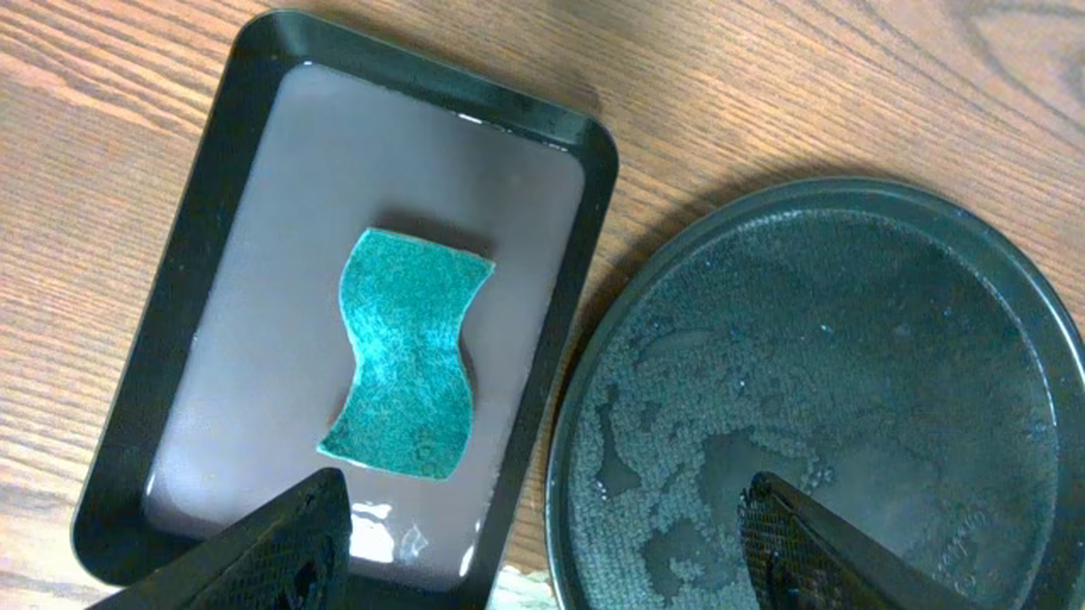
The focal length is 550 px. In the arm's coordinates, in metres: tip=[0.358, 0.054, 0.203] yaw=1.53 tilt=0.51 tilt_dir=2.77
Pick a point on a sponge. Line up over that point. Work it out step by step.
Sponge: at (412, 280)
Going straight down, the gripper lands at: (474, 376)
Error right in the image ≈ -0.033 m
Error up in the image ≈ 0.050 m
Image right, in the arm's axes = (cos(yaw), sin(yaw)) = (cos(1.53), sin(1.53)) = (0.041, 0.999)
Image up, in the arm's axes = (-sin(yaw), cos(yaw)) = (-0.999, 0.041)
Move = error right · image right + error up · image up = -0.033 · (0.041, 0.999) + 0.050 · (-0.999, 0.041) = (-0.051, -0.031) m
New position = tip + move = (0.358, 0.054) + (-0.051, -0.031) = (0.307, 0.023) m
Distance to move = √((-0.051)² + (-0.031)²) = 0.060 m
Already lined up (within 0.02 m)? 0.060 ≥ 0.02, so no
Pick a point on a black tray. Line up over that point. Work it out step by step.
Black tray: at (122, 548)
Going straight down, the gripper lands at: (474, 376)
Error right in the image ≈ -0.164 m
Error up in the image ≈ -0.079 m
Image right, in the arm's axes = (cos(yaw), sin(yaw)) = (cos(1.53), sin(1.53)) = (0.041, 0.999)
Image up, in the arm's axes = (-sin(yaw), cos(yaw)) = (-0.999, 0.041)
Move = error right · image right + error up · image up = -0.164 · (0.041, 0.999) + (-0.079) · (-0.999, 0.041) = (0.072, -0.167) m
New position = tip + move = (0.358, 0.054) + (0.072, -0.167) = (0.430, -0.113) m
Distance to move = √(0.072² + (-0.167)²) = 0.182 m
Already lined up (within 0.02 m)? 0.182 ≥ 0.02, so no
